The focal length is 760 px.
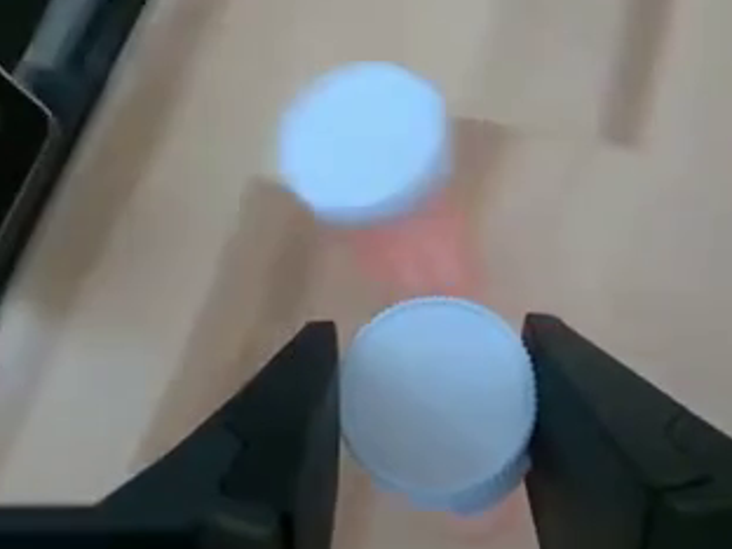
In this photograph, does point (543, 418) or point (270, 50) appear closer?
point (543, 418)

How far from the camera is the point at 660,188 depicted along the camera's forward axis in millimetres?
160

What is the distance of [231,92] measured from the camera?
0.19m

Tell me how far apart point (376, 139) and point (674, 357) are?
7.7 centimetres

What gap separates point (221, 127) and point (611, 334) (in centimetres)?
10.6

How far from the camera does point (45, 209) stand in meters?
0.20

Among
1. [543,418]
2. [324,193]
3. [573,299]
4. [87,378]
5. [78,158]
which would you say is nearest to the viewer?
[543,418]

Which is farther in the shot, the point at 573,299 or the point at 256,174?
the point at 256,174

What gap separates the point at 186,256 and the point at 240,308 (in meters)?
0.02

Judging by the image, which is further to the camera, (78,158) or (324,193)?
(78,158)

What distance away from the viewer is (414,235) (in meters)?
0.12

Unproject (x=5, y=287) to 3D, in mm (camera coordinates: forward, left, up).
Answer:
(190, 92, -3)

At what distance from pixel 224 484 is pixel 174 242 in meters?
0.13

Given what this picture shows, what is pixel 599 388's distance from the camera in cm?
8.3

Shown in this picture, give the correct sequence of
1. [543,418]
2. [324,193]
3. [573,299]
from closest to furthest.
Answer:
[543,418]
[324,193]
[573,299]

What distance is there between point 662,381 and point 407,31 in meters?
0.10

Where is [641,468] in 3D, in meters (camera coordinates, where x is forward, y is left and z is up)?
(0.067, -0.023, -0.016)

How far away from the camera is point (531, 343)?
97 mm

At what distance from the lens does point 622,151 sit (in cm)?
16.4

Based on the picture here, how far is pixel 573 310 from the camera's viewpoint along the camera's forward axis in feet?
0.51

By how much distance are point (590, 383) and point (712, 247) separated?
8.5 centimetres

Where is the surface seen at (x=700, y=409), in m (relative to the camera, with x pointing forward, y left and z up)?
(0.144, -0.062, -0.025)

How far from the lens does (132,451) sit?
169 millimetres
